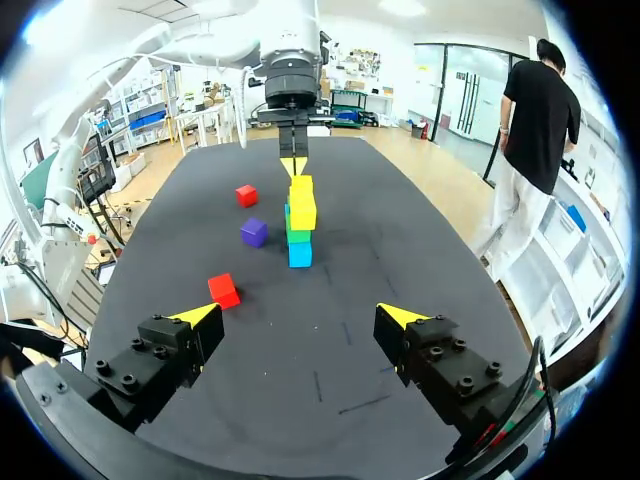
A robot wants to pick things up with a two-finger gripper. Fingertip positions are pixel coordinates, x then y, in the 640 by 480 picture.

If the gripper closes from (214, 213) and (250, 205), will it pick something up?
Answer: No

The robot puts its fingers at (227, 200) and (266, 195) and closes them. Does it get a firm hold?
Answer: Yes

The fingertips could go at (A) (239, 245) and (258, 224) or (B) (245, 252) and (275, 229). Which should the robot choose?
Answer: A

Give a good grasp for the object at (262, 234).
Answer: [[240, 248], [270, 226]]

